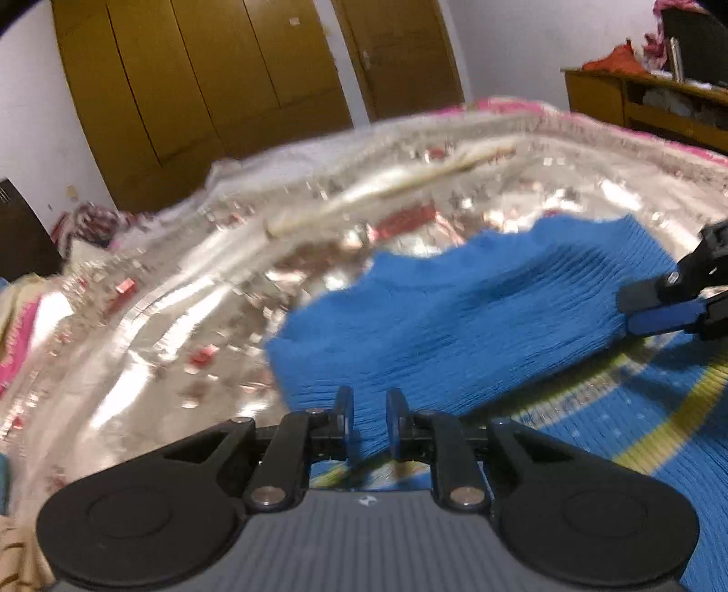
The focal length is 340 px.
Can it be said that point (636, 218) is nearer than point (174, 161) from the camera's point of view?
Yes

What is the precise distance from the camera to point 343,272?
34.4 centimetres

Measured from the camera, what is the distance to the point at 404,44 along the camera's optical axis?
6.951ft

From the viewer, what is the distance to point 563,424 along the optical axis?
161 millimetres

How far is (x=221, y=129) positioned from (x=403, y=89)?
5.006ft

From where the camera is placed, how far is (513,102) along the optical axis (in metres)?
0.972

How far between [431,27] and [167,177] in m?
2.420

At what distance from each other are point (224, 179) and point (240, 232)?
52.3cm

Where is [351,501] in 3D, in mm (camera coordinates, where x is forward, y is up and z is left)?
(60, -37, 3)

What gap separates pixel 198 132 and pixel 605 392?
2.269 meters

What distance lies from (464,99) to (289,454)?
3.260 m

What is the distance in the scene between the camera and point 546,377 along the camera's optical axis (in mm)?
189

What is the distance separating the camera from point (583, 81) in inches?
39.16

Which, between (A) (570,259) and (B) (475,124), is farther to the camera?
(B) (475,124)

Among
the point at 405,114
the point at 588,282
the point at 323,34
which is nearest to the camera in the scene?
the point at 588,282

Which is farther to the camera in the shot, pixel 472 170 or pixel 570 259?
pixel 472 170

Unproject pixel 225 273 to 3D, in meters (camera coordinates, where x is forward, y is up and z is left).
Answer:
(0.430, 0.057, 0.190)

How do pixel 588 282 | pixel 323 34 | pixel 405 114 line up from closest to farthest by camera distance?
pixel 588 282 → pixel 323 34 → pixel 405 114

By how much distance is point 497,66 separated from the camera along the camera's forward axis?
195.9 cm

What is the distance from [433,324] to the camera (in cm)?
21.6

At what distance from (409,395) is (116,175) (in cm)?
241.3

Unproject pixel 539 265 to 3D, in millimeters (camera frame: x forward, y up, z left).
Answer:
(215, 35, -122)

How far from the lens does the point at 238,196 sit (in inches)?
26.82
